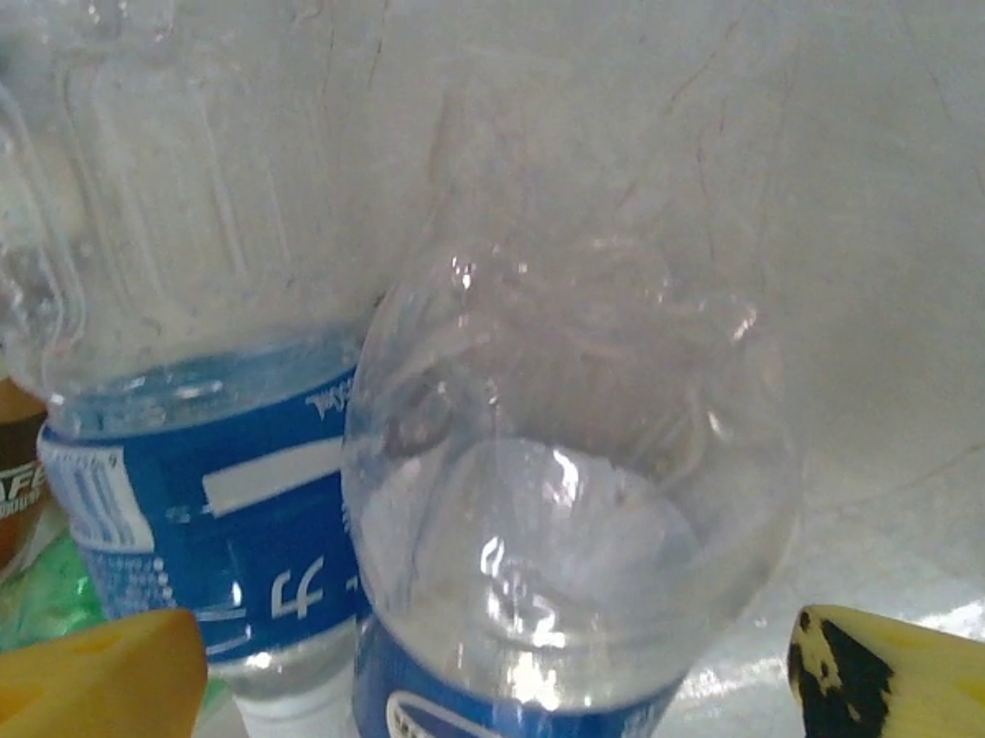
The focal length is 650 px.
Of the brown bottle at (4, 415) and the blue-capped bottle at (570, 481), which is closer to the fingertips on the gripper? The blue-capped bottle.
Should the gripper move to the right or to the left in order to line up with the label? Left.
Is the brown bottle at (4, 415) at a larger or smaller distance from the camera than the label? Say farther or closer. Farther.
